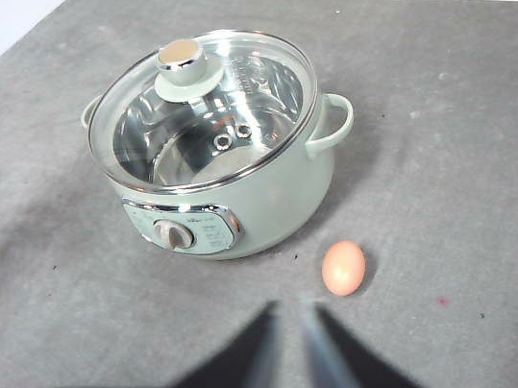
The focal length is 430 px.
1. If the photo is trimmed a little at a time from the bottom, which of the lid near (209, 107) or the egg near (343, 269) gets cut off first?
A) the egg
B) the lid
A
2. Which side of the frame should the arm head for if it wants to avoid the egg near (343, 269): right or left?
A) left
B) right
A
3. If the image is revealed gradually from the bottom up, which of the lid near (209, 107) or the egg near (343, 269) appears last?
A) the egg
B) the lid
B
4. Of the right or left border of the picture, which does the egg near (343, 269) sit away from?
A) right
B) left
B
